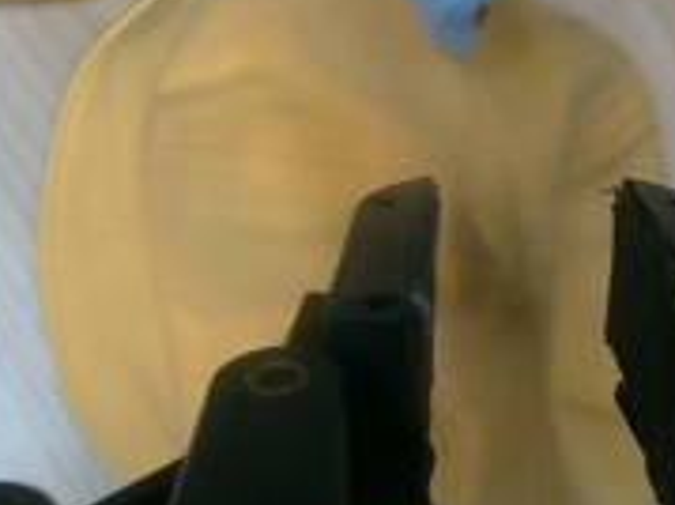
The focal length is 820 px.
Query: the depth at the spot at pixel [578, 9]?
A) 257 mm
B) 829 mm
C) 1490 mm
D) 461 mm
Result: A)
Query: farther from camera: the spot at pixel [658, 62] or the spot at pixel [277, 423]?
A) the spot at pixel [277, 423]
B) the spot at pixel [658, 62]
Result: B)
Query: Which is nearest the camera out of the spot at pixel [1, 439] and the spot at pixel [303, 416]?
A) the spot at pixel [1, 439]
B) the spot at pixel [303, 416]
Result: B)
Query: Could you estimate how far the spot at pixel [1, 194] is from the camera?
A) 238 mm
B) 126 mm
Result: A)
